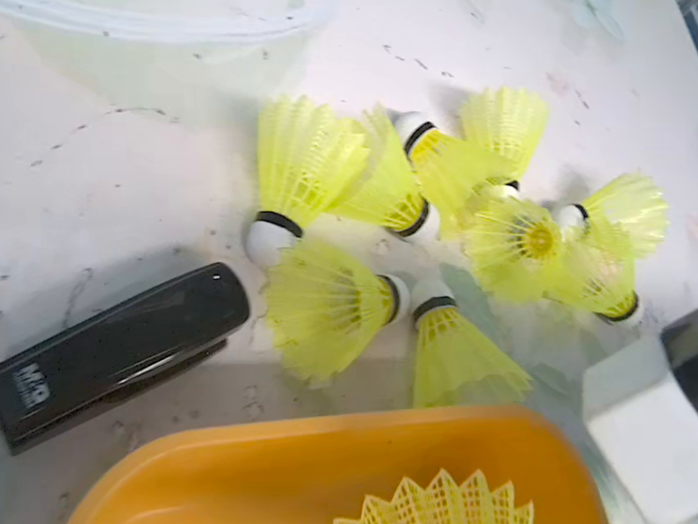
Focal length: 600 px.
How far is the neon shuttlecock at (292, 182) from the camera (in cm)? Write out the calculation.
True size ≈ 4.7 cm
Edge pixels: (258, 179), (347, 189)
Apparent size = √((347 − 258)² + (189 − 179)²) = 90 px
Depth = focal length × true size / apparent size = 600 × 4.7 / 90 = 31.3 cm
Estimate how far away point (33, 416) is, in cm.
21.5
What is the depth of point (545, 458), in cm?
29.3
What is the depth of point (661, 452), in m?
0.116
